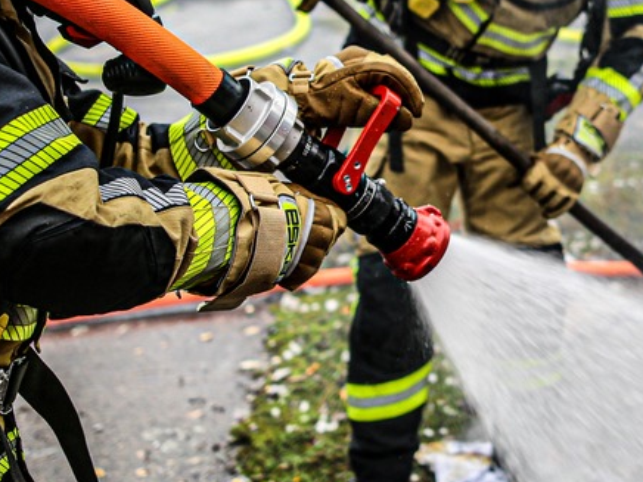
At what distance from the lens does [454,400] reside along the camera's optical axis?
12.6 ft

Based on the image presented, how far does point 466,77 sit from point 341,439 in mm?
1295

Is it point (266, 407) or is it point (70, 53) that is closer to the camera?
point (266, 407)

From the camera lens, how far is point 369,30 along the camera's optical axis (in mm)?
3154

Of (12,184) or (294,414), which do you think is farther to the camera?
(294,414)

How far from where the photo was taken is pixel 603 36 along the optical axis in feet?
11.1

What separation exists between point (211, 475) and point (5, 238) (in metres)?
2.17

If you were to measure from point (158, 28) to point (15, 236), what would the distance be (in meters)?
0.44

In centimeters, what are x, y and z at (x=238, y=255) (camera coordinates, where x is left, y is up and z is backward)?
(13, -2, -177)

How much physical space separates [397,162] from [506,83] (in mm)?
472

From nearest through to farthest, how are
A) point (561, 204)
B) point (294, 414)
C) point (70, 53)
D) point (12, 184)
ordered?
1. point (12, 184)
2. point (561, 204)
3. point (294, 414)
4. point (70, 53)

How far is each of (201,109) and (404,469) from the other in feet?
5.38

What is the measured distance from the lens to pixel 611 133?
3.21 m

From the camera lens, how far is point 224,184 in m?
1.84

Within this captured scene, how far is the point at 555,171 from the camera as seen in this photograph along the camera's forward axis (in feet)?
10.2

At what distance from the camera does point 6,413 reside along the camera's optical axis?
196 cm

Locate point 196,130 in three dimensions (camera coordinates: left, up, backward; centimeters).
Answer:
(24, 22, -217)

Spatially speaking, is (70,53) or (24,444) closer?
(24,444)

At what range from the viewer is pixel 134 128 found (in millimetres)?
2269

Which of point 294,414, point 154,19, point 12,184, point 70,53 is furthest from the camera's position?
point 70,53

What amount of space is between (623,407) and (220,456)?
135 centimetres

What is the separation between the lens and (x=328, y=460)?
139 inches

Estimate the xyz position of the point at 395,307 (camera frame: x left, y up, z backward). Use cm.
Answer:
(-22, -19, -306)
